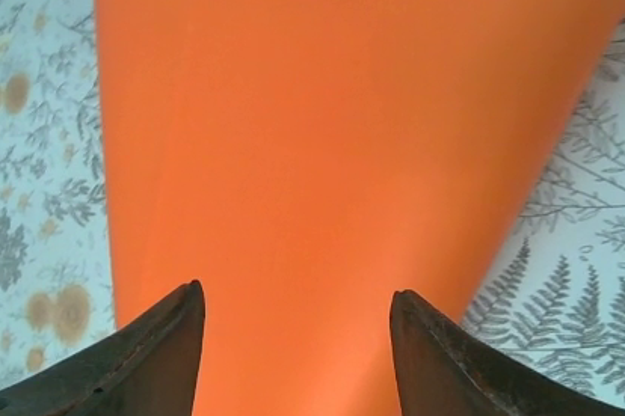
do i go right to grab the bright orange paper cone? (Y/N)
Y
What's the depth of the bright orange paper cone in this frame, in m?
0.279 metres
